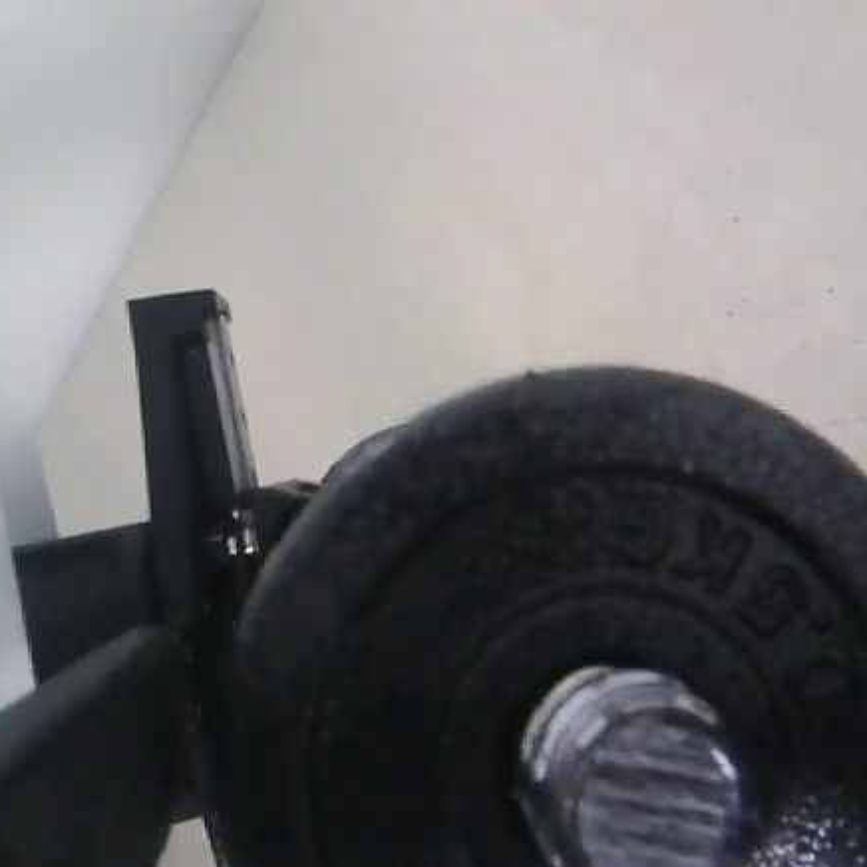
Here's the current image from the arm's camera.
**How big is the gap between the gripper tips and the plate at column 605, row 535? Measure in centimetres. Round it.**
Close to 3 cm.

